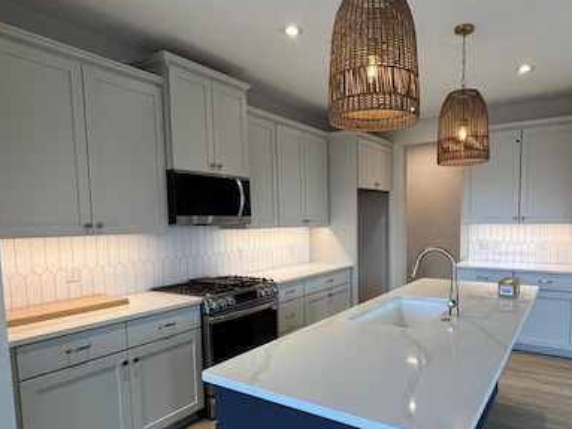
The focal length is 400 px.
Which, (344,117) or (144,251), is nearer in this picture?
(344,117)

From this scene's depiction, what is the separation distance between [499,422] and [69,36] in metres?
3.83

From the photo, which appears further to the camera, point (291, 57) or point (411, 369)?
point (291, 57)

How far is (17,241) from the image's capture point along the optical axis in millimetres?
2562

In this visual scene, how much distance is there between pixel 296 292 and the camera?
374 centimetres

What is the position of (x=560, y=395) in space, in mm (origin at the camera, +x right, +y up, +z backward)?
(2181, -1432, -2787)

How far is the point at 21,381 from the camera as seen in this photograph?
201cm

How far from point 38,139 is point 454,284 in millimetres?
2404

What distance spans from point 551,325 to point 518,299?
1.80 meters

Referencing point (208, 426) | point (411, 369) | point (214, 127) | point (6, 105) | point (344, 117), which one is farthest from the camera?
point (214, 127)

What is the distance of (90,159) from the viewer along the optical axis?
2.64 meters

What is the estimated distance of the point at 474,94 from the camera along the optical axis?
2.30 meters

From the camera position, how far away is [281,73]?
146 inches

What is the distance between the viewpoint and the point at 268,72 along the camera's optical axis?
3689mm

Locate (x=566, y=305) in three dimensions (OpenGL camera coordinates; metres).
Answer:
(2.75, -0.89, -3.50)

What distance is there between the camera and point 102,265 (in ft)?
9.58

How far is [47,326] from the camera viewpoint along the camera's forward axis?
2.18 metres

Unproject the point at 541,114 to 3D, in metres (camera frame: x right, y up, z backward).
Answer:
(2.80, 1.09, -4.12)

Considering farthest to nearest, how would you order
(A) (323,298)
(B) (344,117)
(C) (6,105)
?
(A) (323,298) > (C) (6,105) > (B) (344,117)

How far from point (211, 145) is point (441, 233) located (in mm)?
4205

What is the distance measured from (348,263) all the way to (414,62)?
3362mm

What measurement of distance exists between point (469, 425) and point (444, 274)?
554 centimetres

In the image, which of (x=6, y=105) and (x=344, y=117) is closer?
(x=344, y=117)
